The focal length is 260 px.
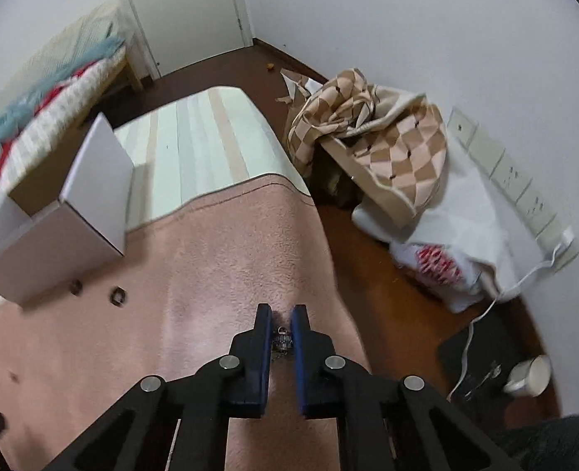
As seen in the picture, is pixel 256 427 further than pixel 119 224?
No

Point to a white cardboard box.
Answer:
[53,229]

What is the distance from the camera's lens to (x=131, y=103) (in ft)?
4.869

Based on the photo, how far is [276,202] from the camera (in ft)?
0.586

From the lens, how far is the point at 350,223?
68.6 cm

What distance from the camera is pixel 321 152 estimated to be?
22.76 inches

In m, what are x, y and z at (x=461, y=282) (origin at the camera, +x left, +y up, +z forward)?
(-0.328, -0.086, 0.404)

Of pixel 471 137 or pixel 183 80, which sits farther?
pixel 183 80

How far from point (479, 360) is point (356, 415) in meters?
0.598

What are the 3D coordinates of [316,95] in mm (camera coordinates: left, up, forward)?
(-72, 357, 581)

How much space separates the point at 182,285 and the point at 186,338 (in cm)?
3.5

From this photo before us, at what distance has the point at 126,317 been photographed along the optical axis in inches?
5.52

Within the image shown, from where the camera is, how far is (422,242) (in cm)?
47.8

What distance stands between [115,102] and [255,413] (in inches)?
97.53

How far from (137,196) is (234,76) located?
156.5 cm

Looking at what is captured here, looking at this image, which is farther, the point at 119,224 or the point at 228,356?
the point at 119,224

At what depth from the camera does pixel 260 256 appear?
156 mm

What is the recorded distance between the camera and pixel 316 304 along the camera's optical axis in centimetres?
13.9

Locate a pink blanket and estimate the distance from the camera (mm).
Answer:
[208, 264], 156 mm

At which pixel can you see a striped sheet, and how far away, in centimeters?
(199, 147), 22.3 centimeters
